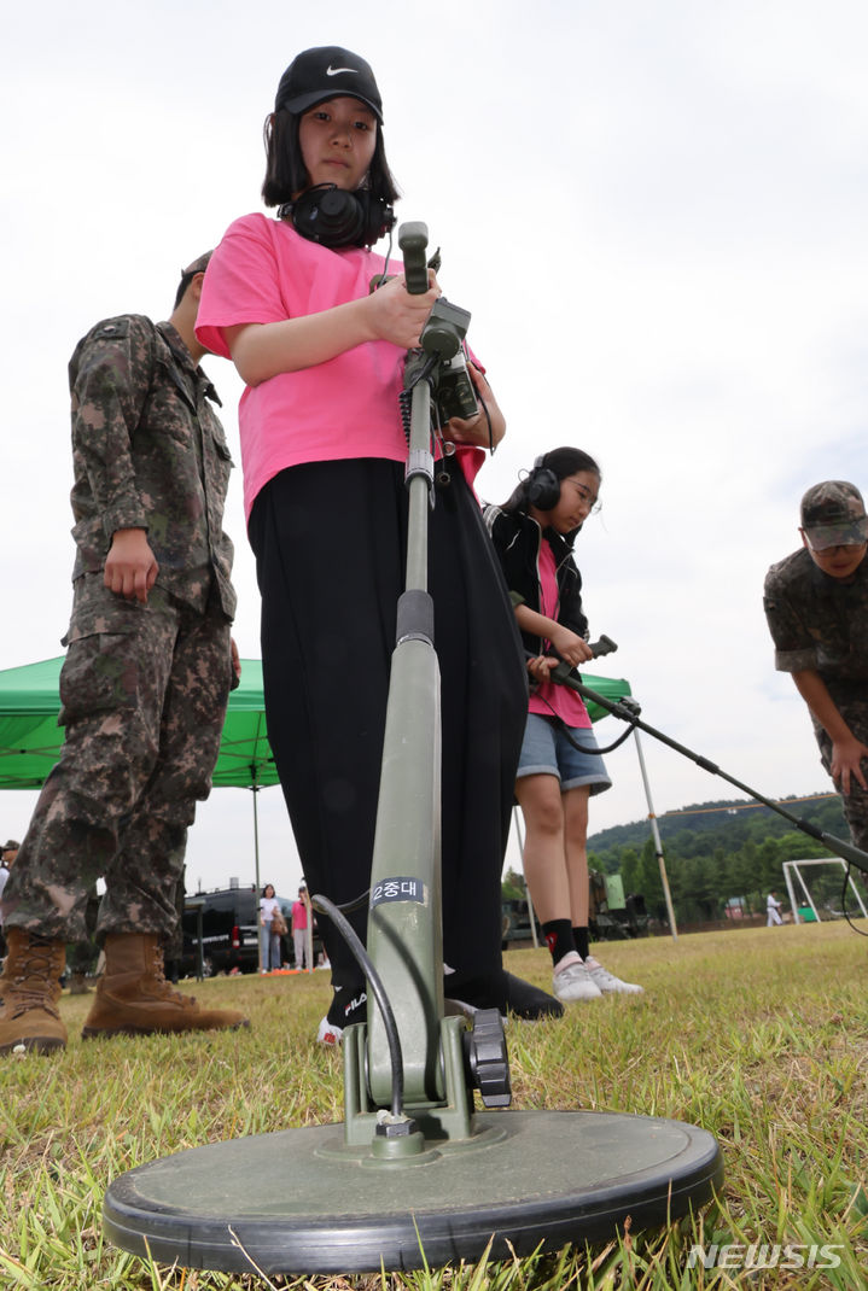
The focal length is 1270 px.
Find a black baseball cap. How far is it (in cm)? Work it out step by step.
Pixel: (327, 80)
Edges: (280, 81), (374, 80)
Size in pixels = √((374 - 280)² + (81 - 80)²) = 94 px
Real size ≈ 14.0 cm
Distance from the camera = focal length × real size / size in pixels = 1270 × 14.0 / 94 = 189.1 cm
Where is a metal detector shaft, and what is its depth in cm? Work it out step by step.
Pixel: (412, 793)
Edges: (406, 1096), (419, 225)
Size in pixels = √((419 - 406)² + (1096 - 225)²) = 871 px
Real size ≈ 77.4 cm
Distance from the camera = focal length × real size / size in pixels = 1270 × 77.4 / 871 = 112.9 cm
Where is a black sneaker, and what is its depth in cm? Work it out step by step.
Pixel: (502, 996)
Edges: (443, 983), (561, 1008)
Size in pixels = √((561 - 443)² + (1008 - 983)²) = 121 px
Real size ≈ 17.1 cm
Distance from the camera = focal length × real size / size in pixels = 1270 × 17.1 / 121 = 179.5 cm
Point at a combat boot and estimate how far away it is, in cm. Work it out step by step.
Pixel: (146, 996)
Edges: (103, 976), (248, 1026)
Size in pixels = √((248 - 103)² + (1026 - 976)²) = 153 px
Real size ≈ 28.9 cm
Distance from the camera = focal length × real size / size in pixels = 1270 × 28.9 / 153 = 239.9 cm
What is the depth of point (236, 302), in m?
1.757
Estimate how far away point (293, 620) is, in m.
1.782
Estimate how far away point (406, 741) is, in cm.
117.1
